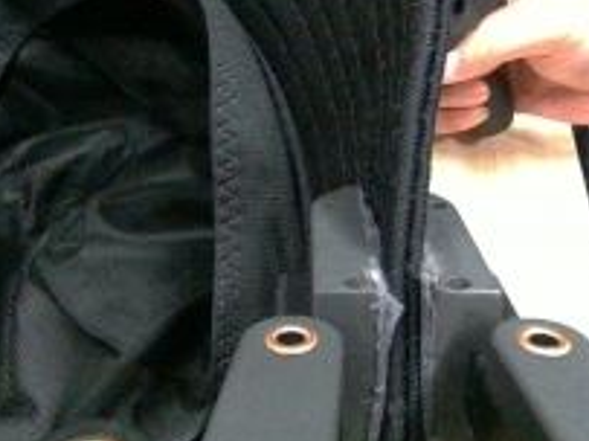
[request] Has the hat at pixel (71, 68) got more than 5 inches of space between it and the camera? Answer yes or no.
[reply] Yes
[request] What distance is the surface at (485, 105) from the camera at in inches? Digits only.
[reply] 11.5
[request] Camera-to-surface at (250, 13) range in inches? Digits only.
[reply] 7.7
[request] Distance, the surface at (68, 201) to the hat at pixel (71, 68) in inches? Digits only.
[reply] 2.3
[request] As seen in the photo, which lies farther from the camera: the surface at (483, 422) or the surface at (483, 224)?
[reply] surface at (483, 224)
